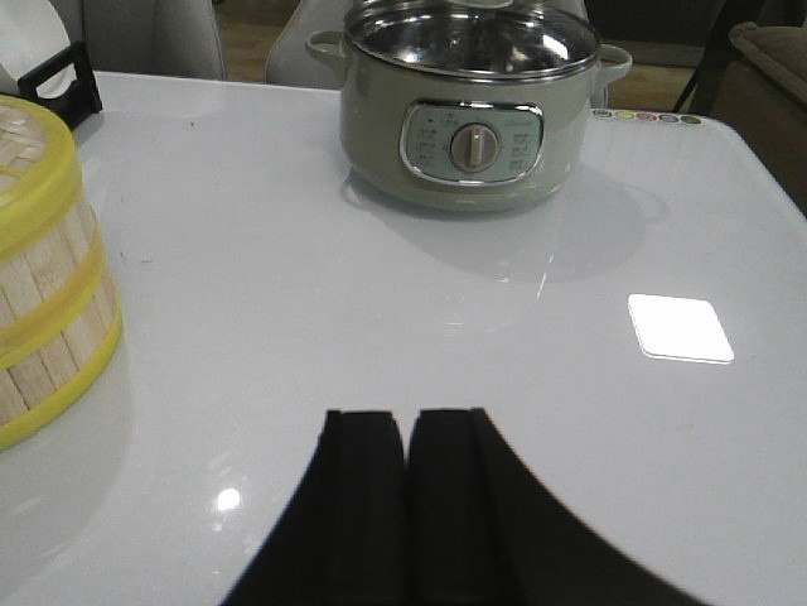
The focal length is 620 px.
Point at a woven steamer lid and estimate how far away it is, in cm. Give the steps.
Position in the image: (59, 309)
Edge pixels: (60, 120), (60, 412)
Span in pixels = 412 - 120 = 292 px
True span: about 18.2 cm
Depth = focal length * true span / span in pixels = 620 * 18.2 / 292 = 38.6 cm
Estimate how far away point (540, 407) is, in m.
0.41
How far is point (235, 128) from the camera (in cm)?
72.0
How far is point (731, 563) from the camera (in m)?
0.34
